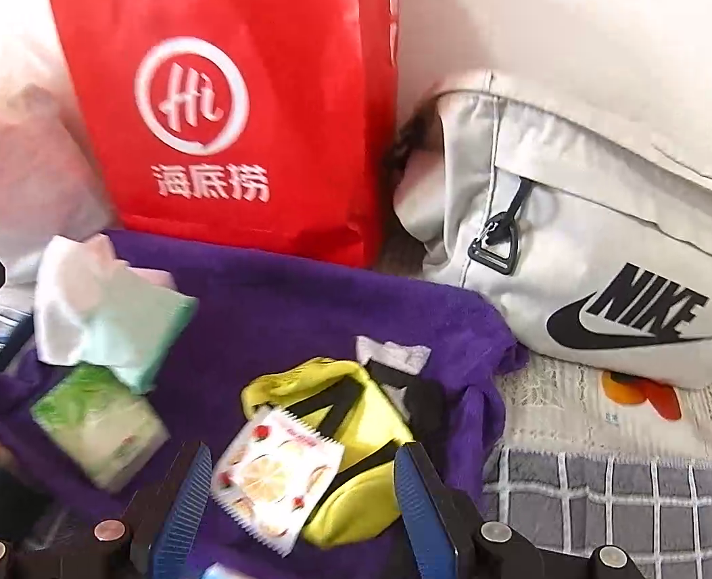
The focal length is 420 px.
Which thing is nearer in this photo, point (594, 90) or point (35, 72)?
point (594, 90)

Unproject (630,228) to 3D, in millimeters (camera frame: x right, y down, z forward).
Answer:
(171, -43, 216)

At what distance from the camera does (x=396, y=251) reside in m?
0.363

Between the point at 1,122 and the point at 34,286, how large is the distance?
6.81 inches

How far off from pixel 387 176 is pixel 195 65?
16.1cm

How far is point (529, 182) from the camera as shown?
23.5cm

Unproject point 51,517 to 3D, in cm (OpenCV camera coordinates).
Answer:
(-18.2, 13.3, 17.3)

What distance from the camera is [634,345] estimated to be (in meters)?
0.244

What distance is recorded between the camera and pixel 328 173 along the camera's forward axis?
259mm

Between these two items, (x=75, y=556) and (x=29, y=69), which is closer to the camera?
(x=75, y=556)

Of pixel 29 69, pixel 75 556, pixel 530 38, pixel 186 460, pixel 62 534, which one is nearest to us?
pixel 75 556

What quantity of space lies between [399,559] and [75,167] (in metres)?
0.395

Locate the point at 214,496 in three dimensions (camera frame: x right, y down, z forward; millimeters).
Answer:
(-75, 110, 193)

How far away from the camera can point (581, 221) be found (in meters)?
0.226

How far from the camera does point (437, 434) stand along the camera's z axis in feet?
0.676

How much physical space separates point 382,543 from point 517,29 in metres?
0.369

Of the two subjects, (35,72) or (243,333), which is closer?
(243,333)

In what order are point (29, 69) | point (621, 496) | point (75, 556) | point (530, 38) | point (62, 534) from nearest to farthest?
point (75, 556) → point (62, 534) → point (621, 496) → point (530, 38) → point (29, 69)

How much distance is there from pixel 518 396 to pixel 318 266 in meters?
0.166

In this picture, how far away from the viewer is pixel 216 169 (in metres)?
0.272

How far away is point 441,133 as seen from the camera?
0.260 m

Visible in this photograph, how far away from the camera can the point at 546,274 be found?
24.6cm

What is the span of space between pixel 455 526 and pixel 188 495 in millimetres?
63
